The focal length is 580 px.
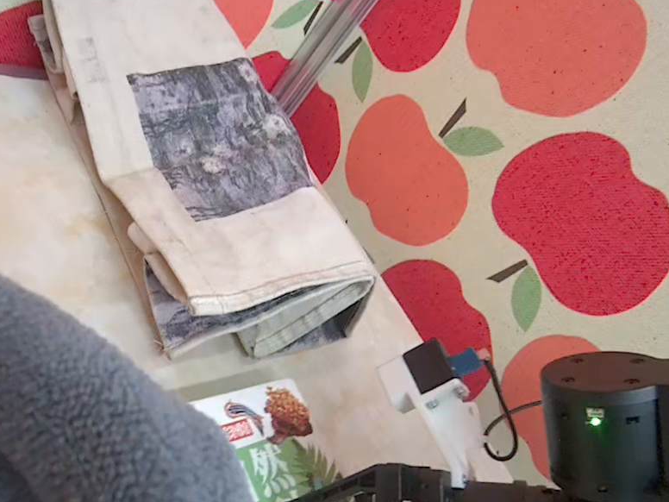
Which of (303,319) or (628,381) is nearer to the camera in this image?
(628,381)

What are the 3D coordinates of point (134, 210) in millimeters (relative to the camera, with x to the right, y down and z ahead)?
(-161, -31, 449)

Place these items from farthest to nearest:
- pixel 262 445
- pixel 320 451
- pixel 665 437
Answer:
pixel 320 451
pixel 262 445
pixel 665 437

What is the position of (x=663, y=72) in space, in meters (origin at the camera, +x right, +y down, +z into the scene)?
(0.289, -0.148, 0.655)

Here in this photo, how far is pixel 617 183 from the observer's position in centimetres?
67.7

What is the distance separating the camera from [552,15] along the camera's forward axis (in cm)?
70.6

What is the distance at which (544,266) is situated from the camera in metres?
0.716

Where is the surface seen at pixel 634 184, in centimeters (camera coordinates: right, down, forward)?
(27.9, -5.4, 66.9)

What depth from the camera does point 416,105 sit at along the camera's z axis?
0.789 metres

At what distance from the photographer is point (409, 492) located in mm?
353

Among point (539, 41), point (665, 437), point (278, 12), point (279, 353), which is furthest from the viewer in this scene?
point (278, 12)

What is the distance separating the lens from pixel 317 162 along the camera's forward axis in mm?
872

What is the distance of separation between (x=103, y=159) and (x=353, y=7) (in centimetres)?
43.4

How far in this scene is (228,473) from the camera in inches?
3.01

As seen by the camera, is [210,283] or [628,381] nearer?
[628,381]

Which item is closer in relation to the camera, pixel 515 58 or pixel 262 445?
pixel 262 445

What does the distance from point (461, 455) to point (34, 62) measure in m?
0.513

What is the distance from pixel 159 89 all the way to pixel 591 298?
48.9cm

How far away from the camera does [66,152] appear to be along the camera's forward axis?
1.623 feet

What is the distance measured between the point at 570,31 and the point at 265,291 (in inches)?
17.54

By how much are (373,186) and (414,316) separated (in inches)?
6.71

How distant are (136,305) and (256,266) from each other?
0.332ft

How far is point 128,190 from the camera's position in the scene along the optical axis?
472 mm
